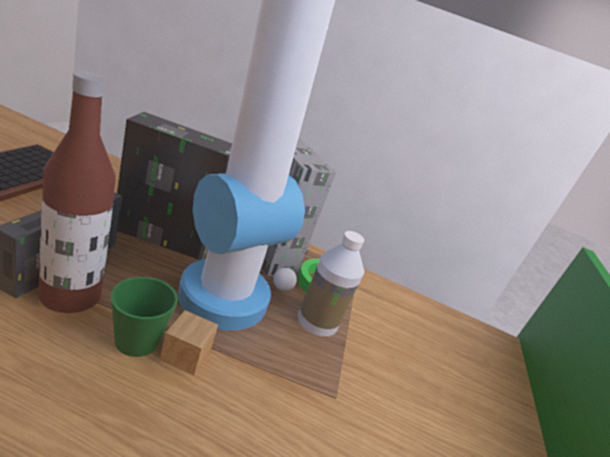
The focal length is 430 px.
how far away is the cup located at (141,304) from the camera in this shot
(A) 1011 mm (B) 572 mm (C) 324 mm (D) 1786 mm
B

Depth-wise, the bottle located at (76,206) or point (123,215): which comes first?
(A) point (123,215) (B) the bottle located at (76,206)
B

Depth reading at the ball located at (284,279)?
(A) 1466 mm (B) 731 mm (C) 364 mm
B

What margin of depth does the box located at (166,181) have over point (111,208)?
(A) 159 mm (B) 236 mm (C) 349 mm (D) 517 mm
A

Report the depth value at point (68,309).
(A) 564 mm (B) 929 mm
A

